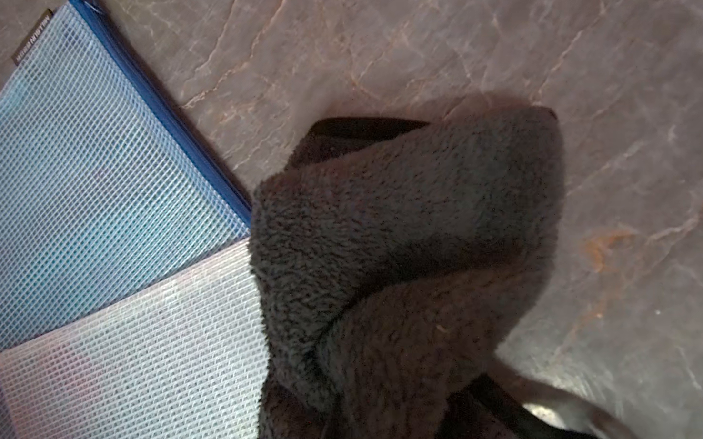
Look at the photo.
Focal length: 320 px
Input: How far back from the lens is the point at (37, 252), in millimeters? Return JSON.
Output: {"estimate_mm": 192}
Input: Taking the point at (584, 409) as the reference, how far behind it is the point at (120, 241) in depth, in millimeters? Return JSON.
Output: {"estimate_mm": 61}
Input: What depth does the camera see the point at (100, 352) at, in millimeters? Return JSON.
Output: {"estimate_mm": 176}
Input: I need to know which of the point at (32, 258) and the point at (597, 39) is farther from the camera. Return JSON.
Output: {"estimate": "point at (32, 258)"}
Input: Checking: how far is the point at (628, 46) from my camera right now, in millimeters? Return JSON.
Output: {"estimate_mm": 119}
